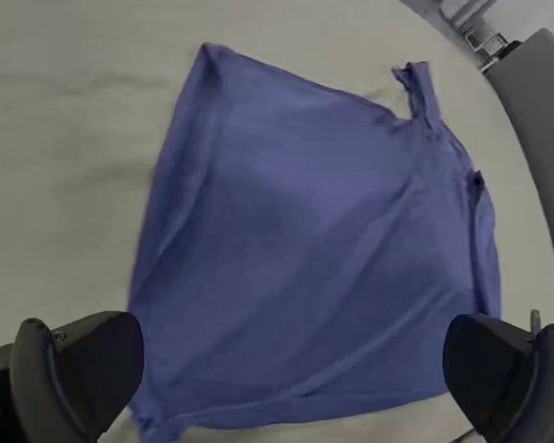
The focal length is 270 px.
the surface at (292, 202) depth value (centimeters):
26.6
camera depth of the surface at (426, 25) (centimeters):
86.0
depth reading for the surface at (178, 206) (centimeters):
22.4
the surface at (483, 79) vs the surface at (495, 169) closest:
surface at (495, 169)
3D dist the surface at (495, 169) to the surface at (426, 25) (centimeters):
80.3
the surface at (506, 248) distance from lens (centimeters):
46.4
